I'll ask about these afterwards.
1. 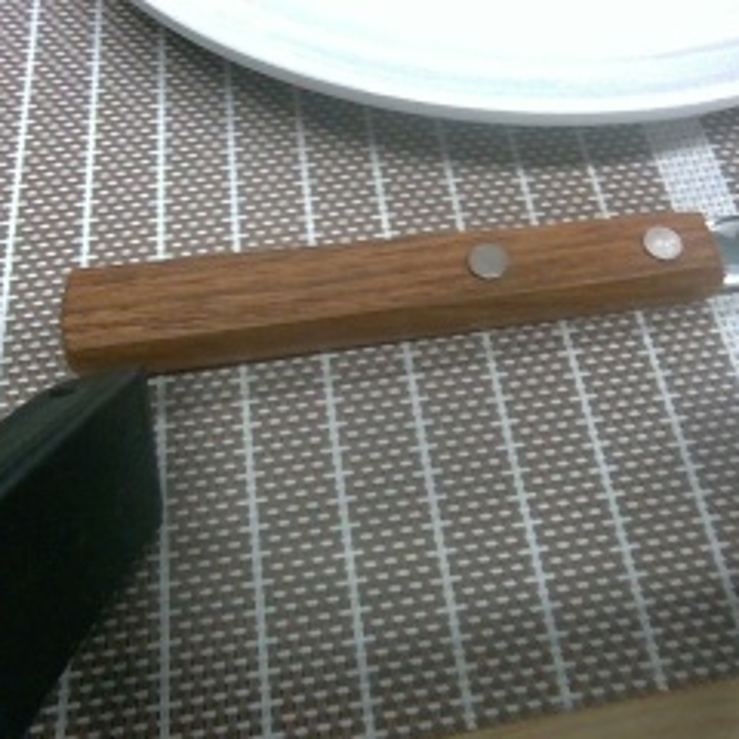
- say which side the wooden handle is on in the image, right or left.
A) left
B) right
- A
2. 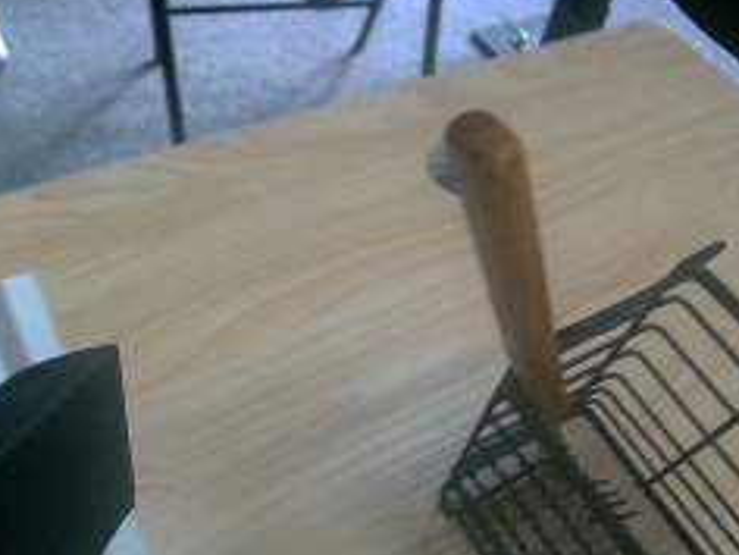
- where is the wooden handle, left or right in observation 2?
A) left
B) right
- B
